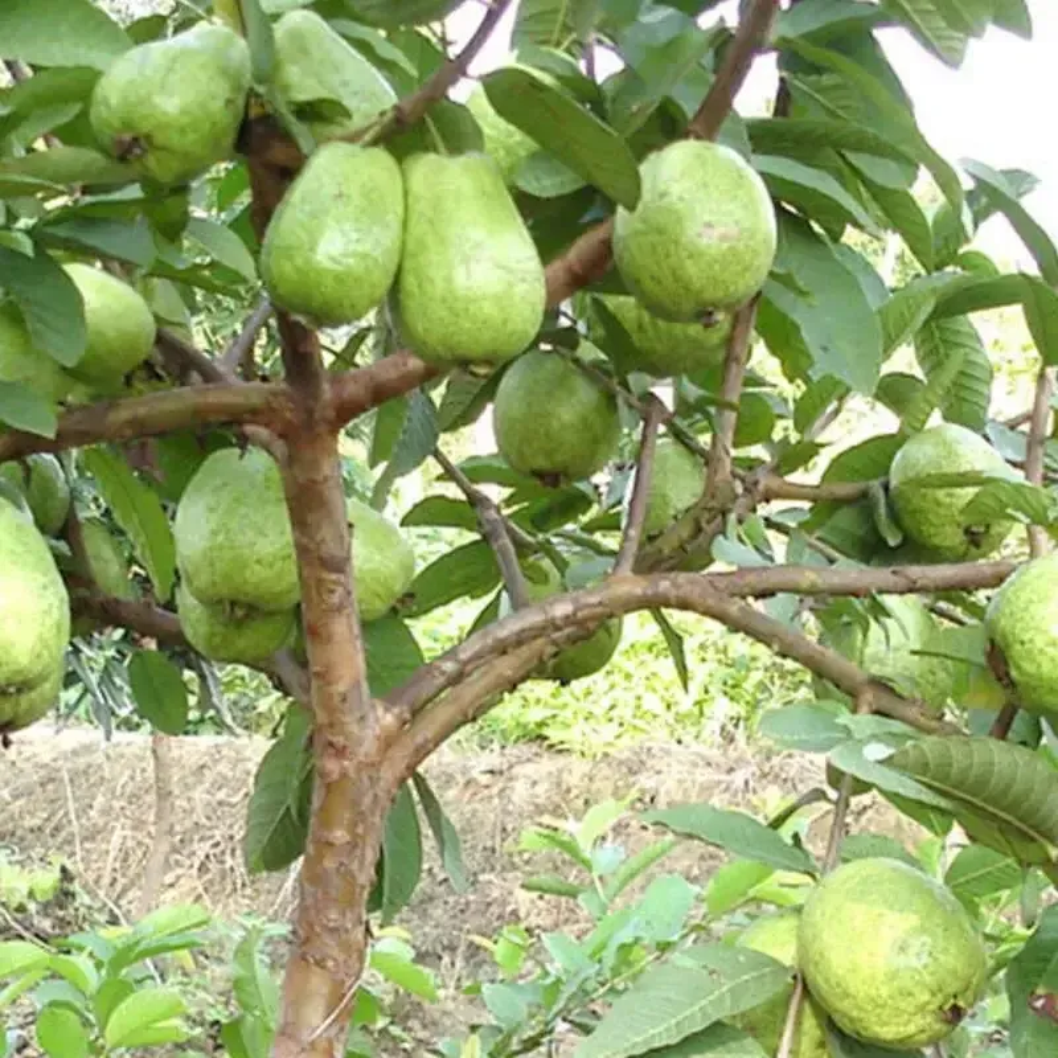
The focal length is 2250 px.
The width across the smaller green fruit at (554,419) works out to 8 cm.
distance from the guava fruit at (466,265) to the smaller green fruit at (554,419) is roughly 34 cm
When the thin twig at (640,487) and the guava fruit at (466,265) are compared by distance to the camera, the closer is the guava fruit.
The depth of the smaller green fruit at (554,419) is 145 cm.
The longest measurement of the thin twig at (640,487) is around 11 cm.
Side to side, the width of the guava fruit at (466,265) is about 7 cm.
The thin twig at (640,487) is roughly 1 cm across.
